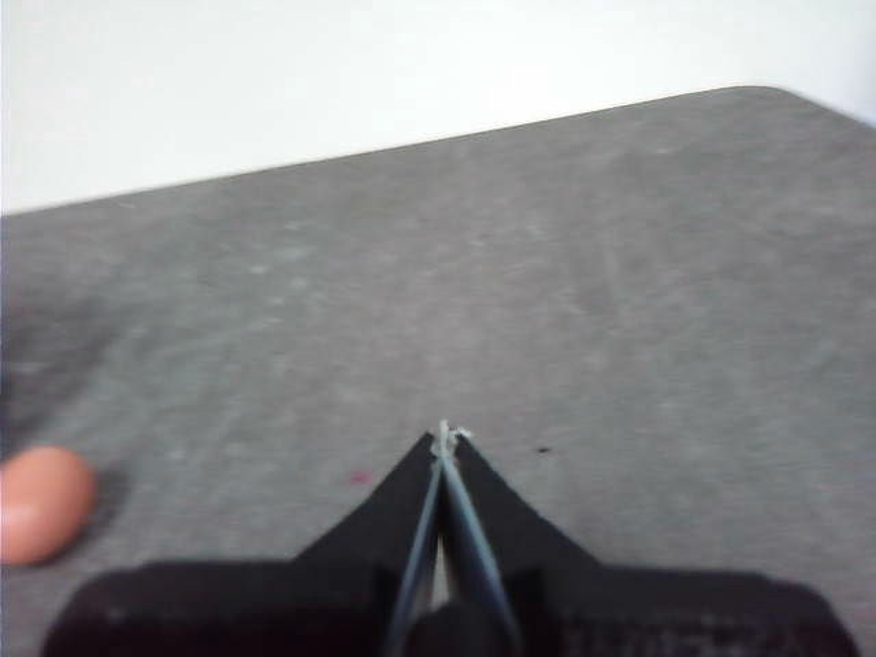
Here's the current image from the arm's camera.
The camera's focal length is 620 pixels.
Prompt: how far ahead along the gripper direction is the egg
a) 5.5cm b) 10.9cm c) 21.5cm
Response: b

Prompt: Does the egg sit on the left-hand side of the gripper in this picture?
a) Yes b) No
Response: a

